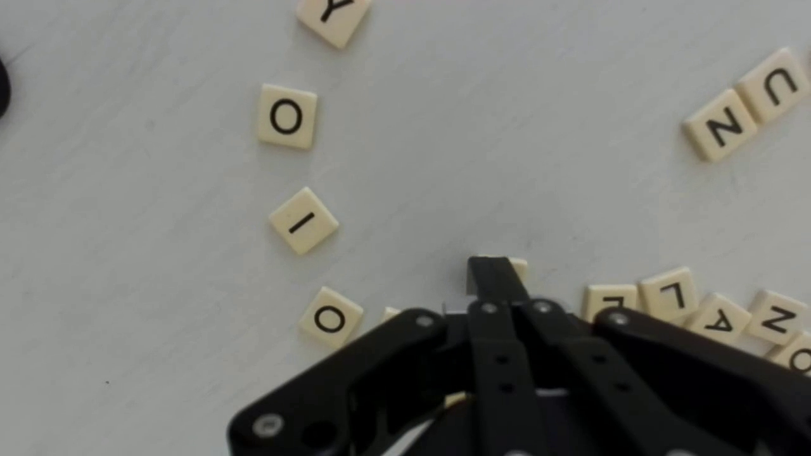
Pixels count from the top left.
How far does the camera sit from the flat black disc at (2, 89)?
153 mm
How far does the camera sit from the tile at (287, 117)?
157 mm
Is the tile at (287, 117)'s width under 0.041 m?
yes
